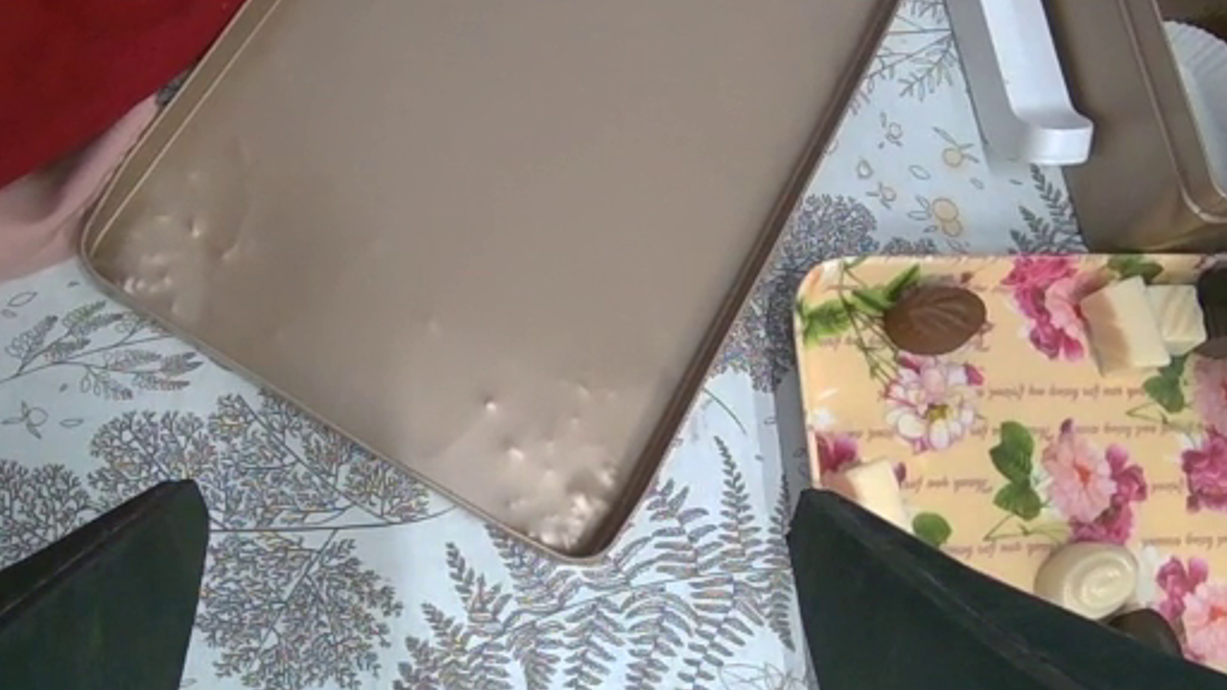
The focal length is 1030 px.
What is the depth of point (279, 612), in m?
0.327
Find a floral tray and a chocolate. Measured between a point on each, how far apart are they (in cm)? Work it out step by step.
Floral tray: at (1213, 463), depth ≈ 40.0 cm
Chocolate: at (933, 319), depth ≈ 38.1 cm
Gap across the image ≈ 13.1 cm
Depth gap = 40.0 - 38.1 = 1.9 cm
Straight-line distance = √(gap across the image² + depth gap²) = √(13.1² + 1.9²) = 13.2 cm
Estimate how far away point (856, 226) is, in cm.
39.8
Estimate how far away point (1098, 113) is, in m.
0.399
